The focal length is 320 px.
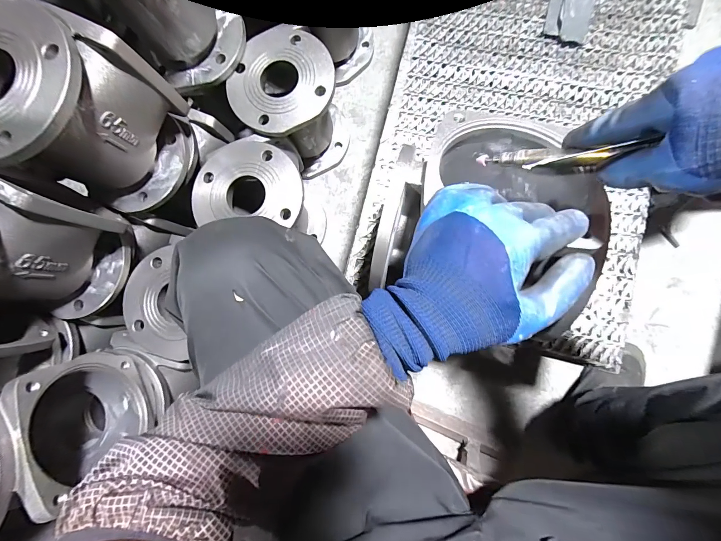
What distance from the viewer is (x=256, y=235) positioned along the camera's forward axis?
0.265m

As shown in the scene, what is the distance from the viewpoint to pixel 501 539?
0.906 ft

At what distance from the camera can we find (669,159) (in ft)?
0.613

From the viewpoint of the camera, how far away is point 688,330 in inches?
23.89

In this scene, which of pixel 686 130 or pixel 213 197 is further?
pixel 213 197

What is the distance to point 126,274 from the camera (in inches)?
19.74

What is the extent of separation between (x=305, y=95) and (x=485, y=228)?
0.433m

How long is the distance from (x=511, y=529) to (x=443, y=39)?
2.048ft

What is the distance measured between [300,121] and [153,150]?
0.223 m

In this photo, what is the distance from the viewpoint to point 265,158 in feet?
1.685

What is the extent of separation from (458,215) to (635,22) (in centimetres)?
53.3

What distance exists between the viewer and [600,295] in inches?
17.08

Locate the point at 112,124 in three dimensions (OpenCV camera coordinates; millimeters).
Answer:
(-309, -182, 395)

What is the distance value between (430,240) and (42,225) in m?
0.454

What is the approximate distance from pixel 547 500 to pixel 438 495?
0.103m

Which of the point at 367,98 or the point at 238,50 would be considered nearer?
the point at 238,50

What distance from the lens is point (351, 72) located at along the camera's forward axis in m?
0.691

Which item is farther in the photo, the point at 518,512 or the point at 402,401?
the point at 518,512

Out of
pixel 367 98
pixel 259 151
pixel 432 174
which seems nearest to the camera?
pixel 432 174

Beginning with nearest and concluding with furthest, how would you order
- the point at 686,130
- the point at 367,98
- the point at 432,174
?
1. the point at 686,130
2. the point at 432,174
3. the point at 367,98

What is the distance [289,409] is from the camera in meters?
0.182

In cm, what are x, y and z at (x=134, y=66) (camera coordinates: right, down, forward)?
(-27.0, -24.4, 37.9)

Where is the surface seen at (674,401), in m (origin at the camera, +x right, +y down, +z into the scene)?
(0.361, 0.150, 0.364)
